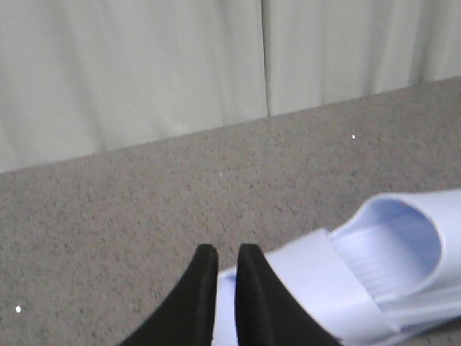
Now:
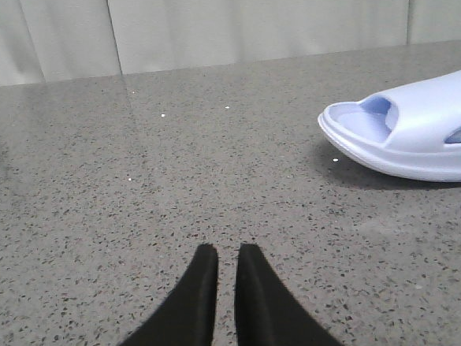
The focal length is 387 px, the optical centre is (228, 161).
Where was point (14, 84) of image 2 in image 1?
out of view
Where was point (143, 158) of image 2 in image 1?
out of view
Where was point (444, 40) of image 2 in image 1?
[301, 110]
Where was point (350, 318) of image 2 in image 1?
out of view
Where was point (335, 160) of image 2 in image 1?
out of view
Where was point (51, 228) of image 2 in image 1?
out of view
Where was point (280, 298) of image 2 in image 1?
on the gripper
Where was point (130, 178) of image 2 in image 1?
out of view
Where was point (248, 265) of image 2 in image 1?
on the gripper
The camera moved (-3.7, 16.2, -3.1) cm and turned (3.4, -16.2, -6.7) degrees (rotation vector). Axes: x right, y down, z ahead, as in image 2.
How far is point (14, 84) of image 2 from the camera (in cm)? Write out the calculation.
Same point in image 1: out of view, so can't triangulate
Estimated depth ≈ 61.7 cm
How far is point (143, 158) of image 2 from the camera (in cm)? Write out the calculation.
Same point in image 1: out of view, so can't triangulate
Estimated depth ≈ 34.8 cm
